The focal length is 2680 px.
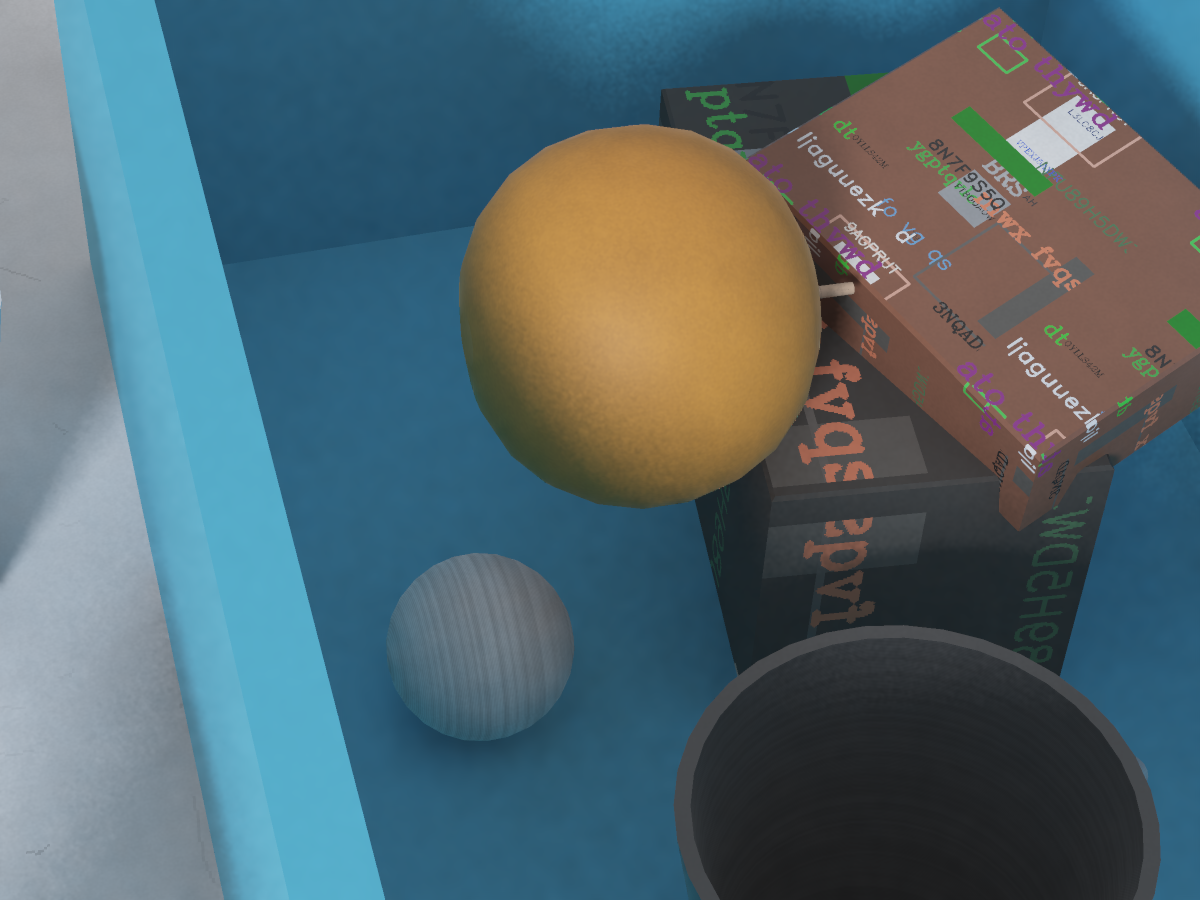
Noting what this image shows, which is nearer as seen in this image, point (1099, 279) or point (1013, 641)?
point (1099, 279)

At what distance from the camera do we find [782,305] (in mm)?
501

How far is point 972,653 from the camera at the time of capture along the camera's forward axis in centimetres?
50.1

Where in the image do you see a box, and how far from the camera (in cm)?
[1004,256], 54.5 cm

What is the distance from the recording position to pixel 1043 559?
558 mm

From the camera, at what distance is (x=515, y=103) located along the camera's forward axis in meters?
0.66

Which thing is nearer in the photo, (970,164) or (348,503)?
(970,164)

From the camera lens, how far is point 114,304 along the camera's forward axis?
0.58 m

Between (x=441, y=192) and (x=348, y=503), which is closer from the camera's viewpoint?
(x=348, y=503)

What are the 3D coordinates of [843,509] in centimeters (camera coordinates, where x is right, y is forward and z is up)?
(4.9, 53.6, -1.2)

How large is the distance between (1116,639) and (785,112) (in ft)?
0.46

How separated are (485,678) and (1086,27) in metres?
0.24

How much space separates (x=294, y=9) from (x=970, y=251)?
0.579 ft

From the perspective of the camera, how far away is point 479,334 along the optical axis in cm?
51.1

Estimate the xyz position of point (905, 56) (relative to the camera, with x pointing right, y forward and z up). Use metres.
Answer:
(0.078, 0.685, 0.101)

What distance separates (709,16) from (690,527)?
0.13 metres

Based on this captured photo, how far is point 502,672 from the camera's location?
55.0cm

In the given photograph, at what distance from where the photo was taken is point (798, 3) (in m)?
0.66
